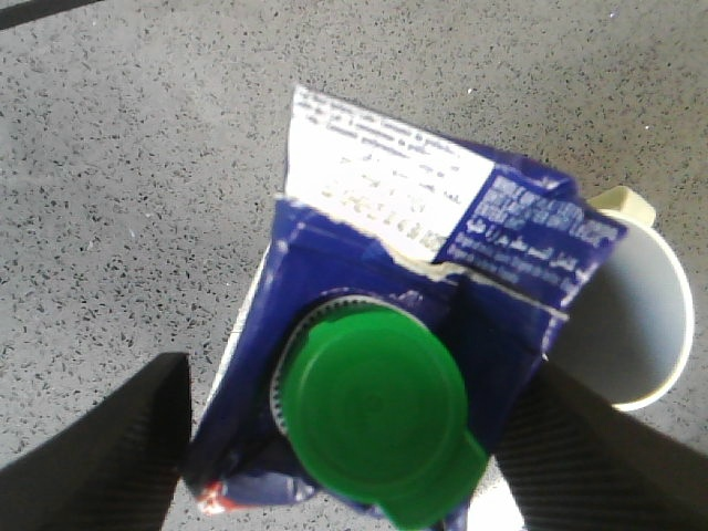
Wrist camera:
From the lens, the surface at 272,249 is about 104 mm away.
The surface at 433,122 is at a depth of 338 mm.
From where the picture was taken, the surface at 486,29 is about 358 mm away.
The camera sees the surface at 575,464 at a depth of 83 mm.
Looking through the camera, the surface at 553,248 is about 107 mm away.
